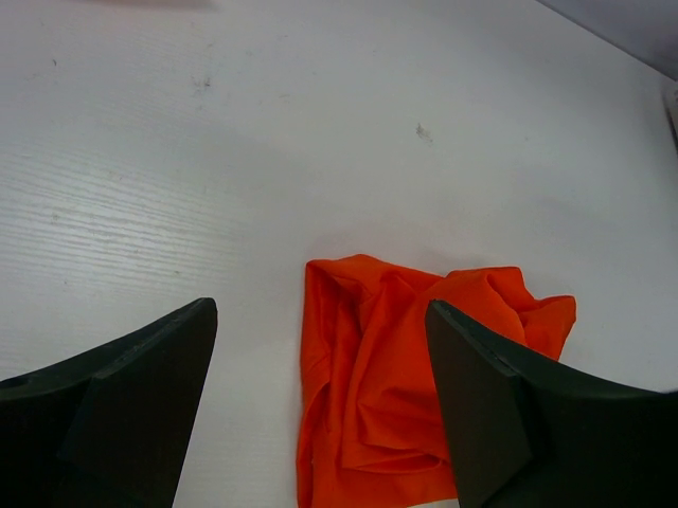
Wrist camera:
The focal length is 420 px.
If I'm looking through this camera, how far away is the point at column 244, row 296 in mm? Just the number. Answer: 279
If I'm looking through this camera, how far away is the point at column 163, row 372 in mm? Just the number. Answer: 105
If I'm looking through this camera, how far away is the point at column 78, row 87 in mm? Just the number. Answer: 269
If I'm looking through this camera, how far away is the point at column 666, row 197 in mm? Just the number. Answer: 534
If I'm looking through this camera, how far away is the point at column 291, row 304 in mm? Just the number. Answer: 292
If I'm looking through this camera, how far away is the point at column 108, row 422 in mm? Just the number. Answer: 80
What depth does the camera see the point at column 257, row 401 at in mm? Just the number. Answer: 266
